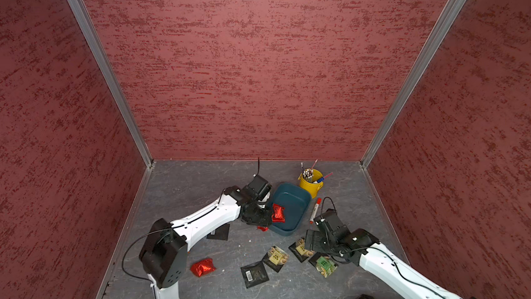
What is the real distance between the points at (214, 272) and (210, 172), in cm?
51.7
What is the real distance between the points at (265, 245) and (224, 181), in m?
0.39
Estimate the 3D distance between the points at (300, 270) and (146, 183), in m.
0.85
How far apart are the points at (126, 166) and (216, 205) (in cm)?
70.3
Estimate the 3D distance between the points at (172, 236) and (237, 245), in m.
0.47
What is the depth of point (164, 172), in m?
1.19
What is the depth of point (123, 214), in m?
1.04
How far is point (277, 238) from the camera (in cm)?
95.3
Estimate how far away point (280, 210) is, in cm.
99.2
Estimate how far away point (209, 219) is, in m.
0.55
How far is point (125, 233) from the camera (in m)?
1.01
